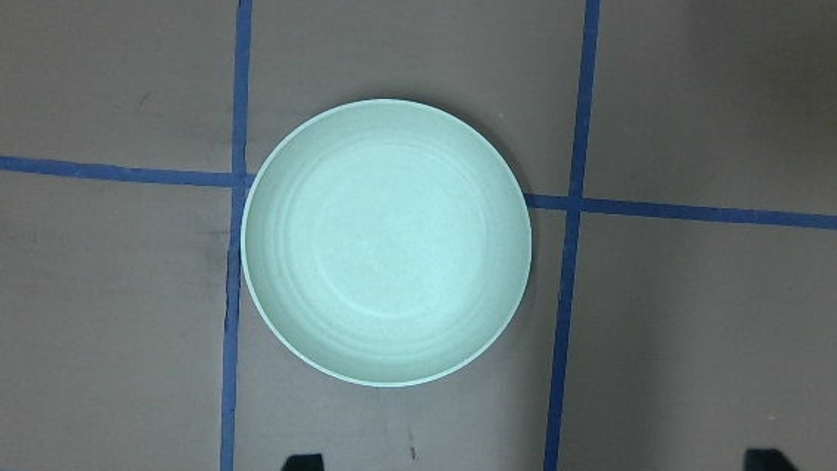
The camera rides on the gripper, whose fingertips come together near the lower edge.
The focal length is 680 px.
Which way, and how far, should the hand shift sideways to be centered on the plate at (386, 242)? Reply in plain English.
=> Relative to the jaws, the side-to-side position of the plate at (386, 242) is 0.078 metres to the left.
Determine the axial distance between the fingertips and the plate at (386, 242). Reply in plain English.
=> The approach-axis offset between the TCP and the plate at (386, 242) is 0.335 metres.
